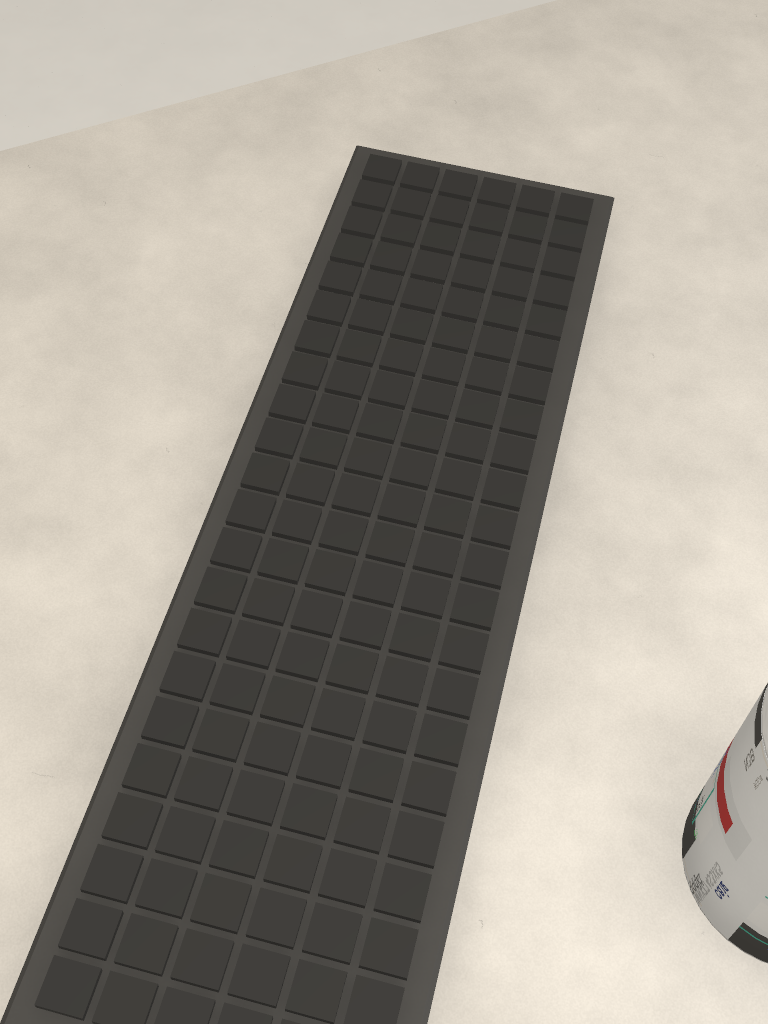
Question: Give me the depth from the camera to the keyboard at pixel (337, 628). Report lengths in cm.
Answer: 49.2

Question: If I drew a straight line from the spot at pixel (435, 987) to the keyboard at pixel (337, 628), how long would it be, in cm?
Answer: 13.5

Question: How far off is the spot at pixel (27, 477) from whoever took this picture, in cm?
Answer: 54.3

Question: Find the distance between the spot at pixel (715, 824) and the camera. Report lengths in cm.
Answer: 41.8

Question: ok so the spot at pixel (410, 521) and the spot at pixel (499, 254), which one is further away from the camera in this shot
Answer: spot at pixel (499, 254)

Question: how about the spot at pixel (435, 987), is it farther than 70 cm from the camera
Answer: No.

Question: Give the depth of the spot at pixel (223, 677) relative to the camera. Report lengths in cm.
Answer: 47.6

